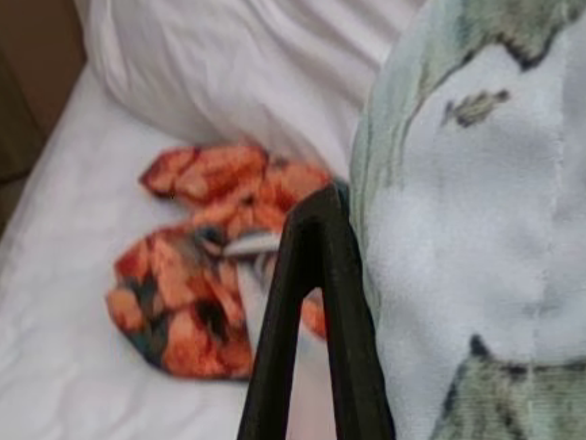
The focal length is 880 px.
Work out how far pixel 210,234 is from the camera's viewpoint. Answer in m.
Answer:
Roughly 0.852 meters from the viewpoint.
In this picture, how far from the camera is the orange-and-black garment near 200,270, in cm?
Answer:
Looks like 80.9 centimeters.
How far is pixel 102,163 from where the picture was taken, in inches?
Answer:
Roughly 41.1 inches.
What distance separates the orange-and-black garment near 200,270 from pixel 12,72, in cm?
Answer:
That's roughly 124.1 centimeters.
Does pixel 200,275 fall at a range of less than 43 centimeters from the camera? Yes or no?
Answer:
no
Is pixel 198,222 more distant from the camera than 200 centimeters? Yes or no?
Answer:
no
